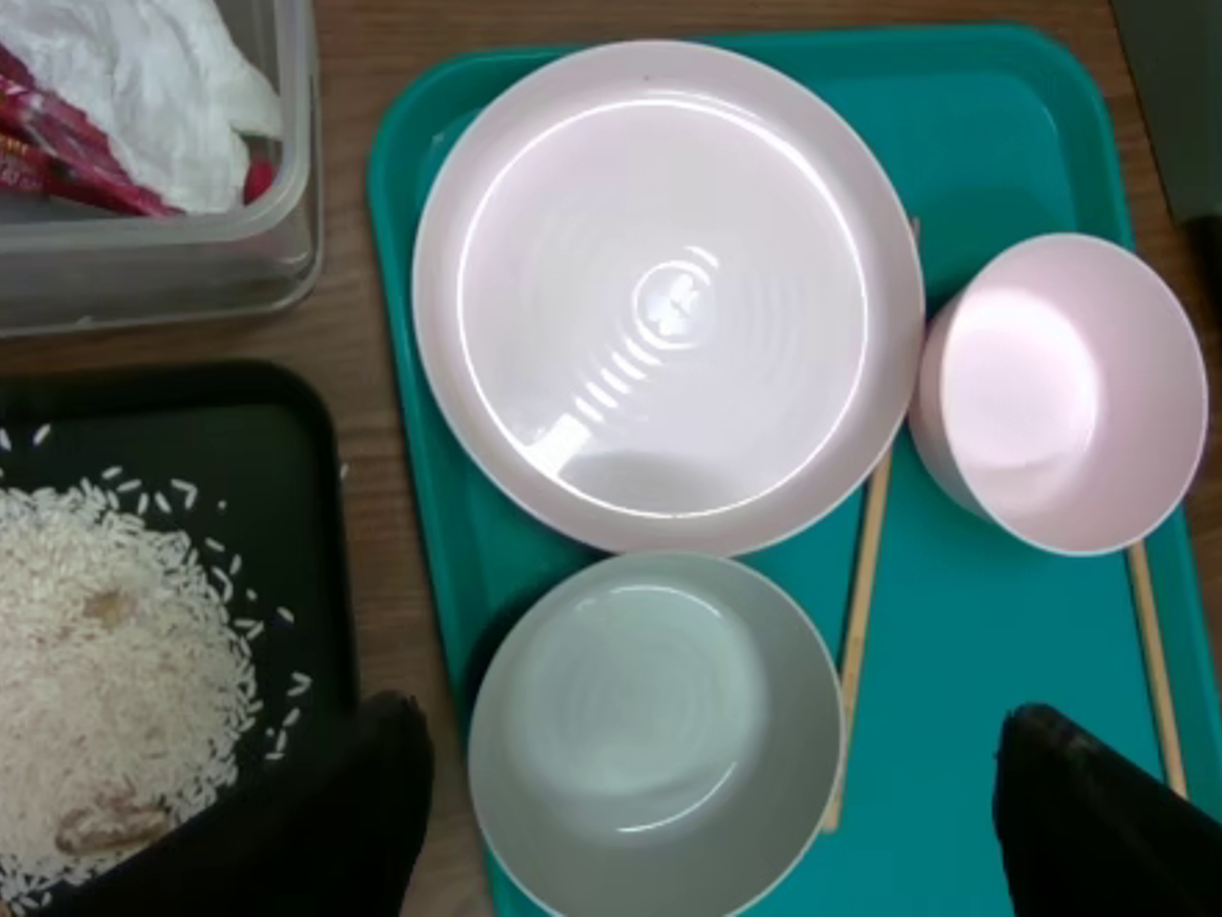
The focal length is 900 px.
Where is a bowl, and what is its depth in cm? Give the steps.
Position in the image: (1062, 375)
Endpoints: (962, 293), (1174, 505)
Span in pixels = √((1174 − 962)² + (505 − 293)²) = 300 px
Real span ≈ 11.6 cm
Depth = focal length × real span ÷ span in pixels = 900 × 11.6 ÷ 300 = 34.8 cm
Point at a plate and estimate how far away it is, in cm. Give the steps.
Position in the image: (669, 283)
Endpoints: (414, 297), (921, 297)
Span in pixels = 921 − 414 = 507 px
Real span ≈ 18.5 cm
Depth = focal length × real span ÷ span in pixels = 900 × 18.5 ÷ 507 = 32.8 cm
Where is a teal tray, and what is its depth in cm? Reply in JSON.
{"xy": [1001, 624], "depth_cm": 37.1}
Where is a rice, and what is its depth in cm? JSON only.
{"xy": [34, 641], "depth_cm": 26.7}
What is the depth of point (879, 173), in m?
0.340
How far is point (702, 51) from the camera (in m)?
0.327
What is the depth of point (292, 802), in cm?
6.8
